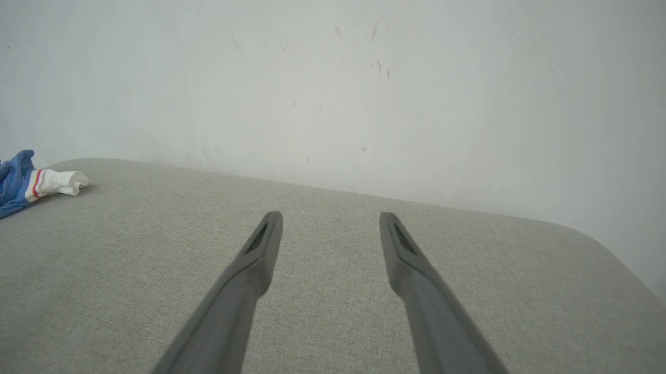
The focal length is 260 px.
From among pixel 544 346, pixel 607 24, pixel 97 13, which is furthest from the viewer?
pixel 97 13

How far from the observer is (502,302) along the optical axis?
27.8 cm

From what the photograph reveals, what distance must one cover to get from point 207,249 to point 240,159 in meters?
0.373

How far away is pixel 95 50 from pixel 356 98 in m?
0.604

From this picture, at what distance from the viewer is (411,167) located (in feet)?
1.853

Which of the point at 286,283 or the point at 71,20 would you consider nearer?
the point at 286,283

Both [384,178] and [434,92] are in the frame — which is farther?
[384,178]

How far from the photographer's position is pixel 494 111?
474 mm

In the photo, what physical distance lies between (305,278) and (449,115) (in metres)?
0.408

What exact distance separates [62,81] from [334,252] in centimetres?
83.0

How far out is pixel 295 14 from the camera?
45.8cm

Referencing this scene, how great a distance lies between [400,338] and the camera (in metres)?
0.236

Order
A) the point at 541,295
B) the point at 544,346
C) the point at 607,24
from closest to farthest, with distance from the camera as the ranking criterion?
1. the point at 544,346
2. the point at 541,295
3. the point at 607,24

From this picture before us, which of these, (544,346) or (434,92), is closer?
(544,346)

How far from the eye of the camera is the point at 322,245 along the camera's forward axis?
0.331m

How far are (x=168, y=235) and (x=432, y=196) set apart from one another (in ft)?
1.687

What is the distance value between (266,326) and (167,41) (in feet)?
1.937

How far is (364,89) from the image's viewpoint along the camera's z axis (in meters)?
0.501

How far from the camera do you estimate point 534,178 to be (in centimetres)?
52.3

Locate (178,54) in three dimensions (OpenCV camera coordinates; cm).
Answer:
(-32.2, -27.7, 53.8)

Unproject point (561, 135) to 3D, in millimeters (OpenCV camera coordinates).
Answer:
(435, -93, 469)

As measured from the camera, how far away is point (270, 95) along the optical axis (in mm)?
546

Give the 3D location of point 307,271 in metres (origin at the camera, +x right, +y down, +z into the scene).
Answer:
(-0.025, 0.099, 0.292)
